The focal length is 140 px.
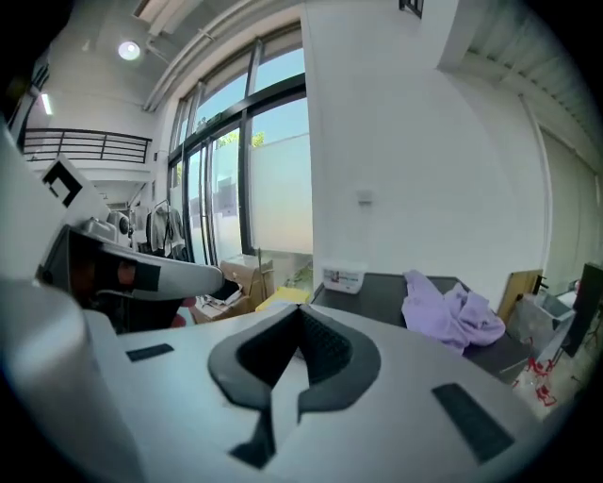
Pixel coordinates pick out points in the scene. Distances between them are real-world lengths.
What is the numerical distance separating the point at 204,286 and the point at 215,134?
2619 millimetres

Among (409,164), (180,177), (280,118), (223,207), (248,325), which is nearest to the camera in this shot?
(248,325)

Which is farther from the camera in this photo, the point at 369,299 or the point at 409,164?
the point at 409,164

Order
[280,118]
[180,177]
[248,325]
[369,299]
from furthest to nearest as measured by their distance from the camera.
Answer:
[180,177]
[280,118]
[369,299]
[248,325]

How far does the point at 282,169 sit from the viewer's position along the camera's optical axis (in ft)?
4.581

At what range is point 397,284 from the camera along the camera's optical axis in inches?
18.48

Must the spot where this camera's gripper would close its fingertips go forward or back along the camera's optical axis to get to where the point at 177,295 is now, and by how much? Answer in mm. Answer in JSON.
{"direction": "back", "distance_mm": 37}

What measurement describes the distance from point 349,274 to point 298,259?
3.595 ft

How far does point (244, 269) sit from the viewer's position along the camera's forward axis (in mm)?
1176

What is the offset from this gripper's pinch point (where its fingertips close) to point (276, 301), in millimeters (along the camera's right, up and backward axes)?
(-160, -378, -779)

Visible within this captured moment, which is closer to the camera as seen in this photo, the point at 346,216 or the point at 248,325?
the point at 248,325

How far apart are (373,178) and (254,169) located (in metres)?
1.315

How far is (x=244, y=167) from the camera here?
153.7 centimetres

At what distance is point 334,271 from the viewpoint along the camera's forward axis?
46.3 centimetres

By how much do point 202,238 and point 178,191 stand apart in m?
1.405

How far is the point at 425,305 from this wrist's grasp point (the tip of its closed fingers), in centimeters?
35.5

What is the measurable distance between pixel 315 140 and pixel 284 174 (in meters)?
0.554

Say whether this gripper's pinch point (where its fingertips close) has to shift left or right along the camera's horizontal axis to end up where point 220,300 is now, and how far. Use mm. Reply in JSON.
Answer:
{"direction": "left", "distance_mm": 609}

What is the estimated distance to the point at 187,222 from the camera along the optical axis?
88.68 inches

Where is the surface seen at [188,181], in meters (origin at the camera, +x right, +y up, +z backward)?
(-2.109, 1.027, -2.146)

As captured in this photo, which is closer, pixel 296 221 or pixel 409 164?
pixel 409 164

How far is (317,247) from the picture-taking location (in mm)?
1023

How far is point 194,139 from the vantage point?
1.864 m

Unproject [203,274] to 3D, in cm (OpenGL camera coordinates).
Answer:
(-6.8, -2.7, -8.5)

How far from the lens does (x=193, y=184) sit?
81.63 inches

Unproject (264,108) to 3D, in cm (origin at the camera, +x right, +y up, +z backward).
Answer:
(-46.5, 158.4, -138.1)

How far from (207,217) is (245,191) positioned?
883 mm
